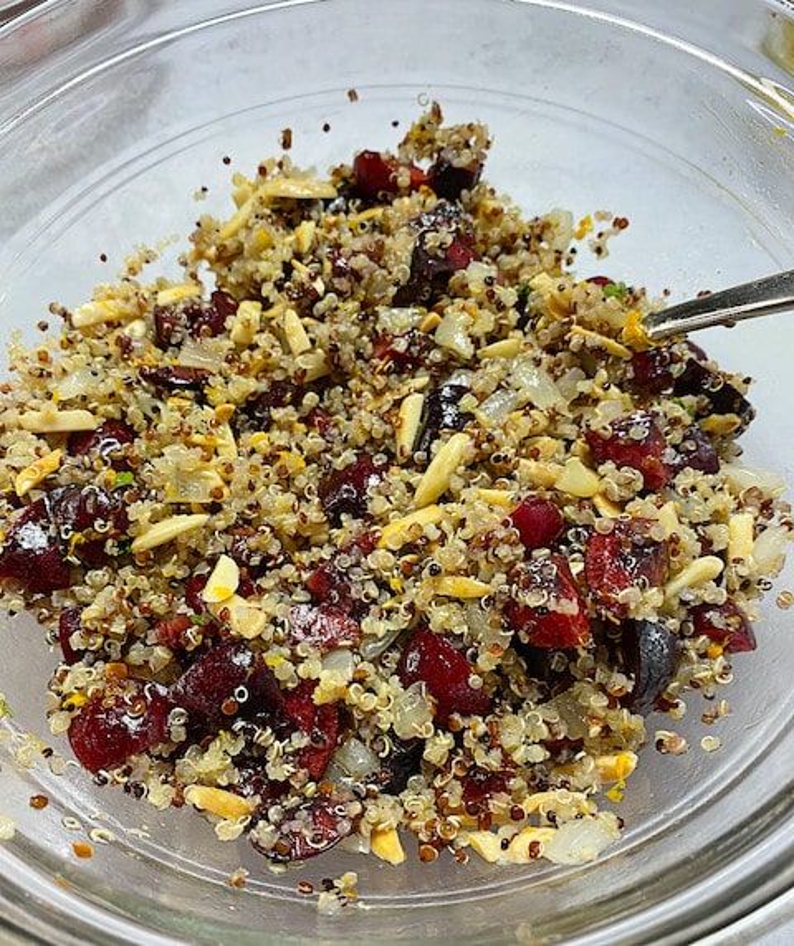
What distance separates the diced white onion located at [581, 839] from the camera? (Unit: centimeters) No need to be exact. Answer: 28 centimeters.
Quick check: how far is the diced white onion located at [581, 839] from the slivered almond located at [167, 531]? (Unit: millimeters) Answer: 94 millimeters.
